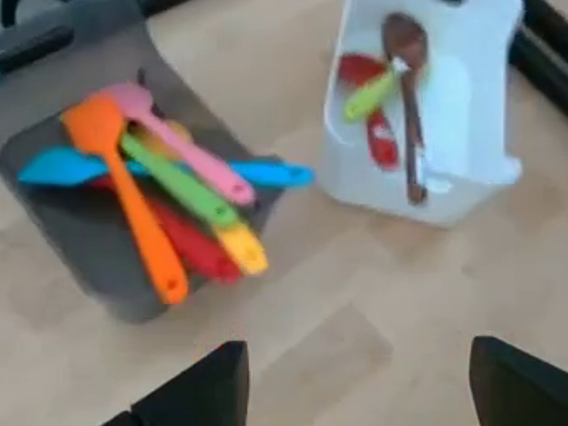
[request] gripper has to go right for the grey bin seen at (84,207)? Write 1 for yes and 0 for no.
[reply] 0
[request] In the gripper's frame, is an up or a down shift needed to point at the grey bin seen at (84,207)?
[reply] down
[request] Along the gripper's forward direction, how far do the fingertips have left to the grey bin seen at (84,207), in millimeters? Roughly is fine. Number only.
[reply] 281
